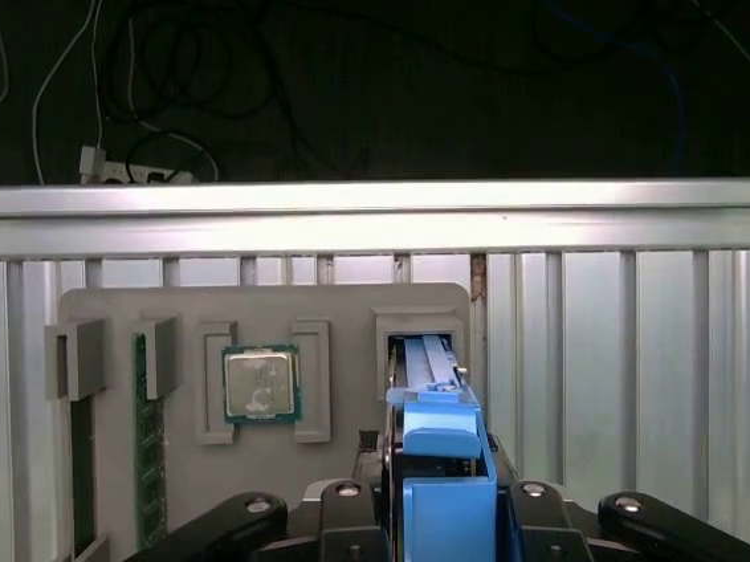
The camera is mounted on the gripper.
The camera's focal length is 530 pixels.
1. The processor chip less wide than 2 cm?
[A] No
[B] Yes
[A]
